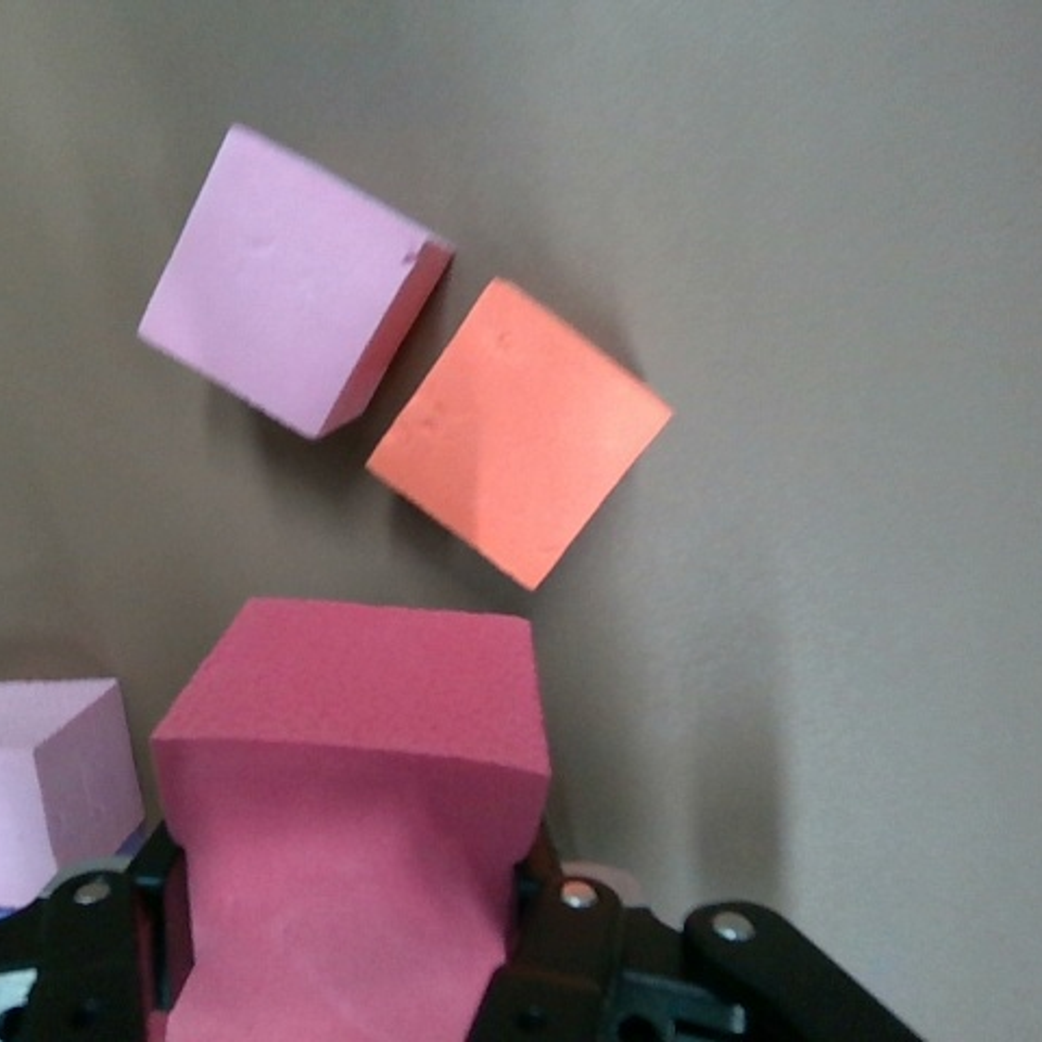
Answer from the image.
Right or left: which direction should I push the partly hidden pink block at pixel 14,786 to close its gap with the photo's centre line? right
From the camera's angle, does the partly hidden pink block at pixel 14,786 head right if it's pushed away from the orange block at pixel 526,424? no
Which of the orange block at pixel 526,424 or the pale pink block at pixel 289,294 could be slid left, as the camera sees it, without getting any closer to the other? the pale pink block
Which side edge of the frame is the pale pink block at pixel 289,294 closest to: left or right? left
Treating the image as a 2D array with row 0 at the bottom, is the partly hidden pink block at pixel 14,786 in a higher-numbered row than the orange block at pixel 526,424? no
